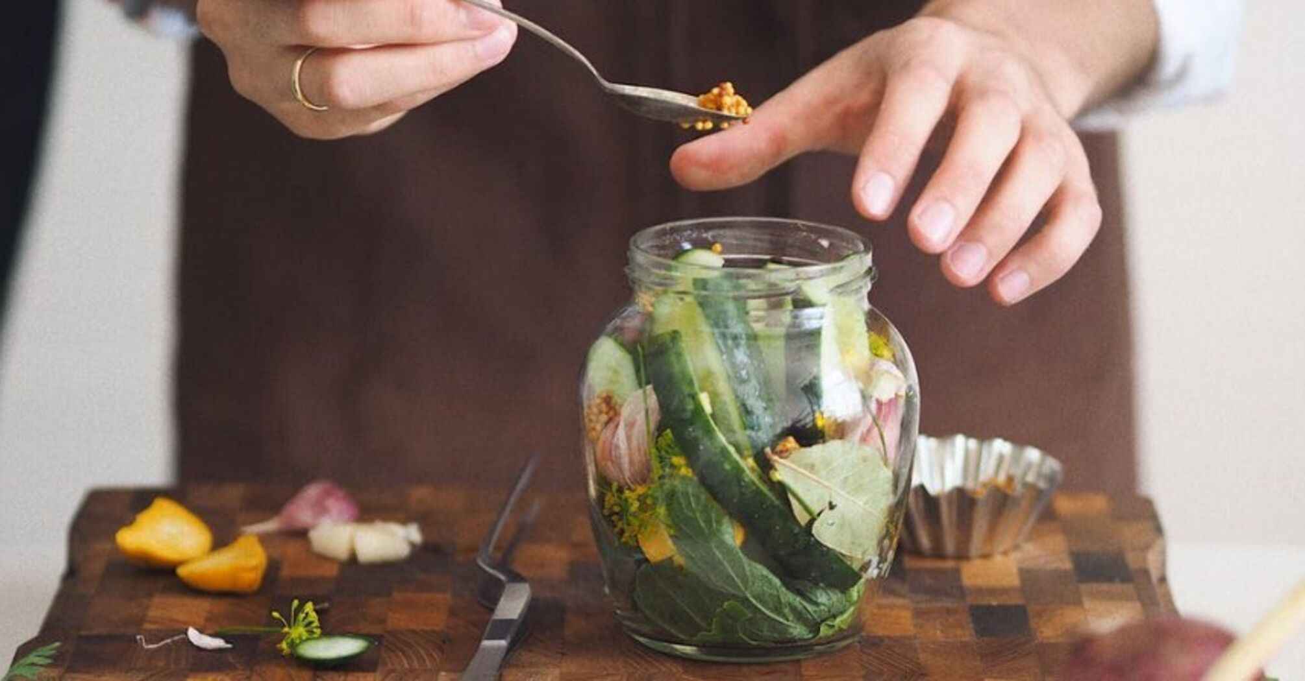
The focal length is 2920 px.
1. Could you tell me how long the cucumber at (x=735, y=471) is in the real world? Give it in cm.
10.1
2. Is the fluted metal tart tin's width bigger than 10 centimeters?
no
3. Looking at the glass jar at (x=745, y=441), how wide is it? Give it in cm.
11.4
4. Longest visible extent of the peeled garlic clove at (x=629, y=440)? Give it in cm.
3.5
